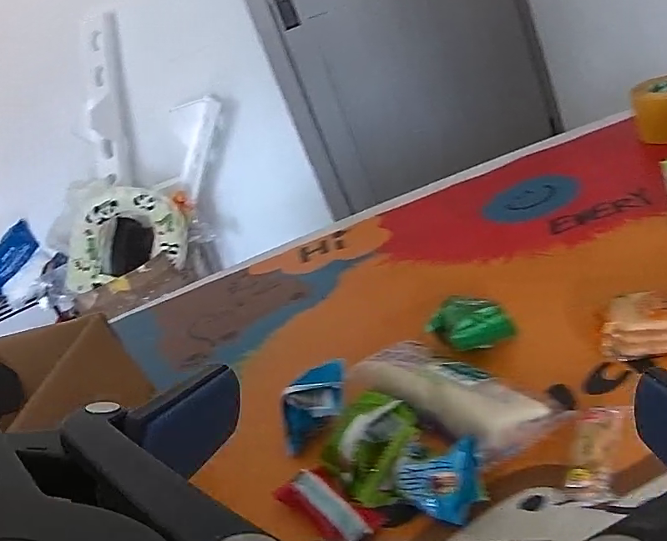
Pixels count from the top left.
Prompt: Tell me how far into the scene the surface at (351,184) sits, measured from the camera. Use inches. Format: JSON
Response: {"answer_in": 84.1}

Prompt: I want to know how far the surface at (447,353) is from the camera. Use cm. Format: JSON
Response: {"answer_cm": 41.4}

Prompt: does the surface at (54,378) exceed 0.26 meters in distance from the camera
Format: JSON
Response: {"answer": true}

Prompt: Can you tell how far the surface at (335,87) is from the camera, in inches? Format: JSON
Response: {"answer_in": 78.6}

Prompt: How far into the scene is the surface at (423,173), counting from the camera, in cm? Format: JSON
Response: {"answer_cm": 213.8}

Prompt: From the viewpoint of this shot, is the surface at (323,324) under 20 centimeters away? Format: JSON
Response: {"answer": false}

